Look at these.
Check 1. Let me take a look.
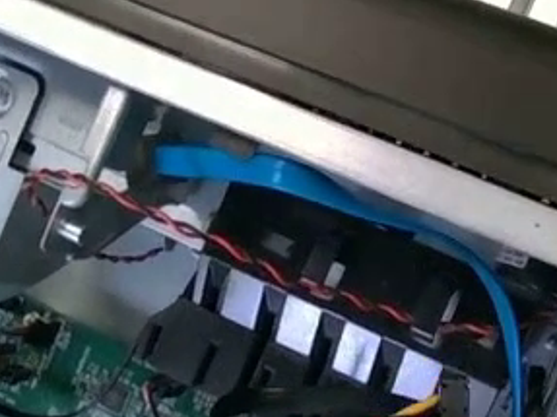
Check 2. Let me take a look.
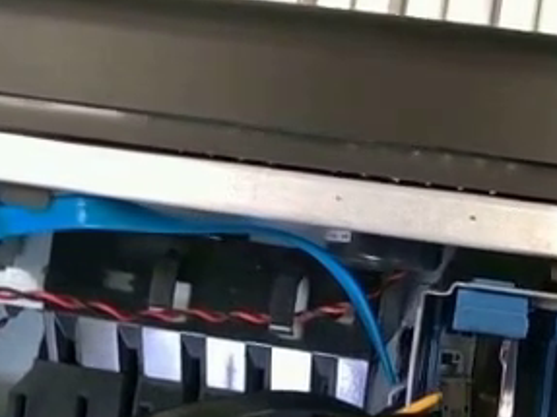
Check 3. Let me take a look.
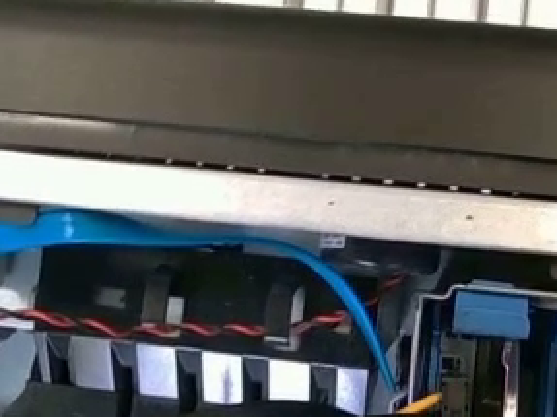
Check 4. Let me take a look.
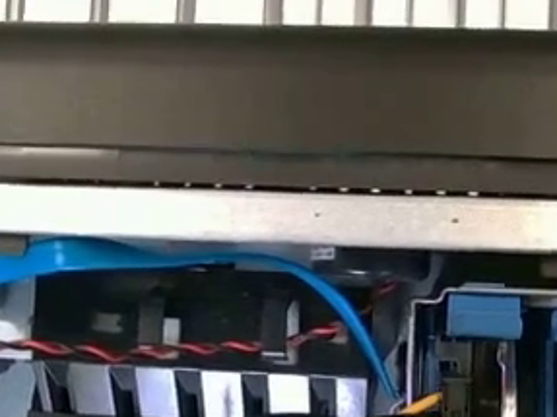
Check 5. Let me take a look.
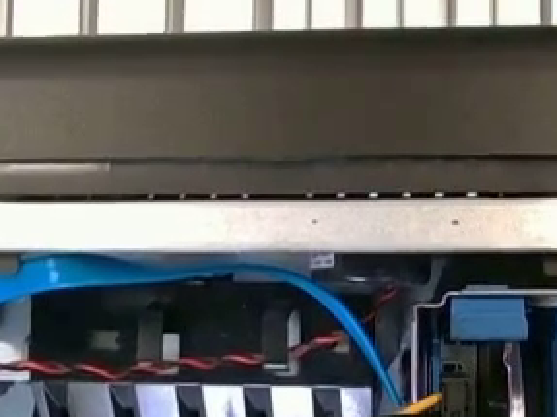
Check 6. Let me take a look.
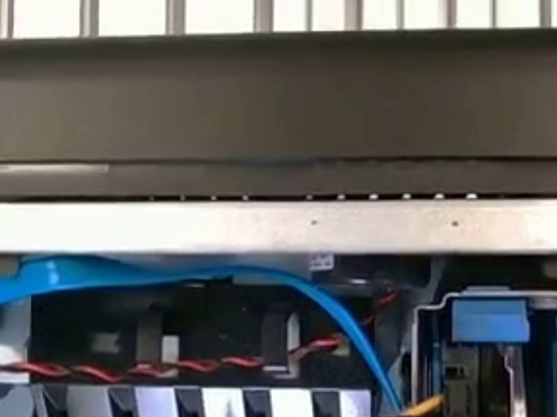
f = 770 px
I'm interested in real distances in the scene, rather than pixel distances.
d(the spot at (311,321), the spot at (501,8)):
19.0 cm
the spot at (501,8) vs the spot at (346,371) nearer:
the spot at (346,371)
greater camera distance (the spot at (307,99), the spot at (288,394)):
the spot at (288,394)
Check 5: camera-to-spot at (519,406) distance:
16.3 cm
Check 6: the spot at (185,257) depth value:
17.9 cm
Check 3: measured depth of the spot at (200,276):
23.0 cm
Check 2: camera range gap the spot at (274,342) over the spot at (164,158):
5.6 cm
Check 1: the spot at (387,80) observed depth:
16.4 cm
